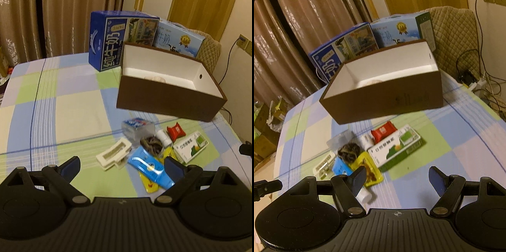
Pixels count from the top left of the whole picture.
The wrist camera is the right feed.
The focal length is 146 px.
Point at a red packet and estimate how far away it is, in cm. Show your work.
Pixel: (383, 132)
Endpoints: (373, 137), (392, 124)
Apparent size = √((392 − 373)² + (137 − 124)²) = 23 px
Real size ≈ 6.2 cm
Distance = focal length × real size / apparent size = 146 × 6.2 / 23 = 39.4 cm
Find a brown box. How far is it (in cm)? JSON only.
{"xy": [386, 101], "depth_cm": 37.5}
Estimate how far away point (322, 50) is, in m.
0.430
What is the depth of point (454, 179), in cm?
9.0
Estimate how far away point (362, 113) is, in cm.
41.7
